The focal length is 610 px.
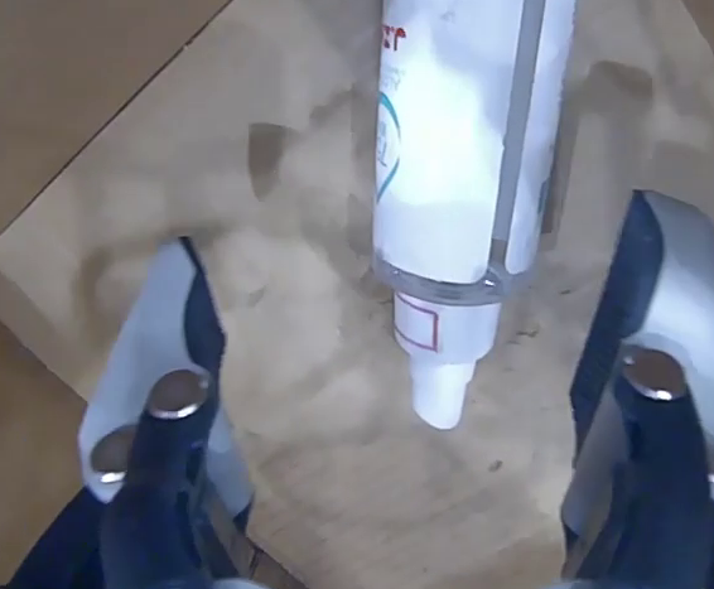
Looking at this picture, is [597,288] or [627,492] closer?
[627,492]

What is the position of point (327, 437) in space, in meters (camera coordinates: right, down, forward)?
(-0.009, 0.047, 0.216)

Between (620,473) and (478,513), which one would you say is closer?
(620,473)

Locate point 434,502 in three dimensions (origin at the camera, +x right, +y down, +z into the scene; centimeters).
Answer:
(2.7, 7.1, 22.2)

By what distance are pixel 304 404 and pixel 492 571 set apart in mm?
94

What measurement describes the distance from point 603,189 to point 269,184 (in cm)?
9.1

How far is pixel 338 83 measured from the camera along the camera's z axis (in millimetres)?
155

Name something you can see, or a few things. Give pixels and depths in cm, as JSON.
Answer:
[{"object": "tube", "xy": [464, 61], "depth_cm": 10.9}]

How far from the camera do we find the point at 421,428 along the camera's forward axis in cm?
20.7

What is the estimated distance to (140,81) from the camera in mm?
157

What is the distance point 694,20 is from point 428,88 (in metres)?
0.07

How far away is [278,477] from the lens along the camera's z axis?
0.23 metres

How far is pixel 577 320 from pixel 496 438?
51 mm

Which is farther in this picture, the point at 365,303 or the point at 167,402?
the point at 365,303

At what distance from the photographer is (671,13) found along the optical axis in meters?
0.12

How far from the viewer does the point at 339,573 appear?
0.808 ft

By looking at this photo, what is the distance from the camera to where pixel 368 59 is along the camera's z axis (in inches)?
5.87

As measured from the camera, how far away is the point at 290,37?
151 millimetres
